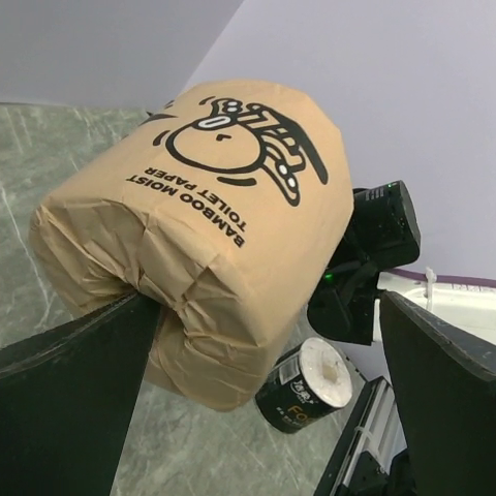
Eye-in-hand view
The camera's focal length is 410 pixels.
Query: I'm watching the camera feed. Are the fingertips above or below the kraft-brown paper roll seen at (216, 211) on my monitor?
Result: below
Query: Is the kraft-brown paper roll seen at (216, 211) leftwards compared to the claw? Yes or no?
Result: yes
